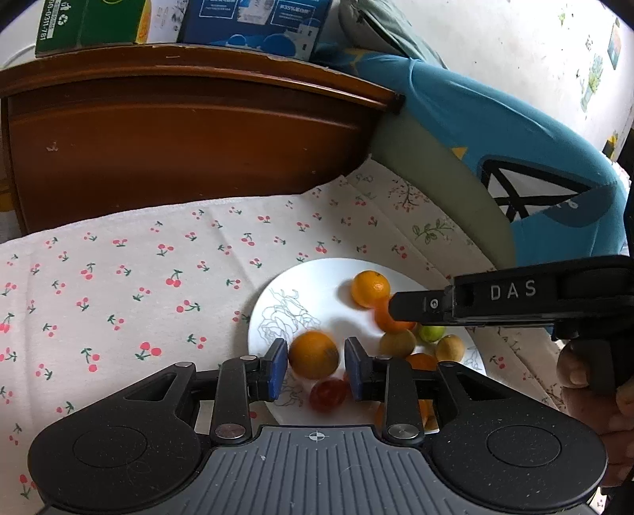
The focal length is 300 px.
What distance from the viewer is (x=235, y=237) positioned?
0.906 ft

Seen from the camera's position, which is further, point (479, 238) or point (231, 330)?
point (479, 238)

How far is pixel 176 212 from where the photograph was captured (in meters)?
0.27

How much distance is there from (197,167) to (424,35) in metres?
0.78

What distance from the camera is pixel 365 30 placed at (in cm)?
33.2

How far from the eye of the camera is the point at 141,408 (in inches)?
2.43

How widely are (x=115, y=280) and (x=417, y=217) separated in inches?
11.70

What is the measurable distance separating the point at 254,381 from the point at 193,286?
14.3 cm

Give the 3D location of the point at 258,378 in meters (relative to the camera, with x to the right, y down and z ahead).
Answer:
(-0.022, 0.039, 0.104)

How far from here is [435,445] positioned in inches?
2.05

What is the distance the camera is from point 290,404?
165 mm

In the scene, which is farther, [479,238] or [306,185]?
[306,185]

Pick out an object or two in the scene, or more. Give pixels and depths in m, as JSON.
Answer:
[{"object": "cherry-print cloth", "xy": [118, 277], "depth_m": 0.197}, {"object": "small red tomato", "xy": [327, 394], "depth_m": 0.166}, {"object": "brown wooden headboard", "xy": [178, 138], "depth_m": 0.261}]

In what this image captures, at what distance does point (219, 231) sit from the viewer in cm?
27.2

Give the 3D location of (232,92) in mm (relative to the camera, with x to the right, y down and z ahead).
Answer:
(-86, -183, 249)

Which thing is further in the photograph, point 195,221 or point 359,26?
point 359,26

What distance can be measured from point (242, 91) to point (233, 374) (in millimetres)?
275

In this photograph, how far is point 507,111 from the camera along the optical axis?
20.9 cm
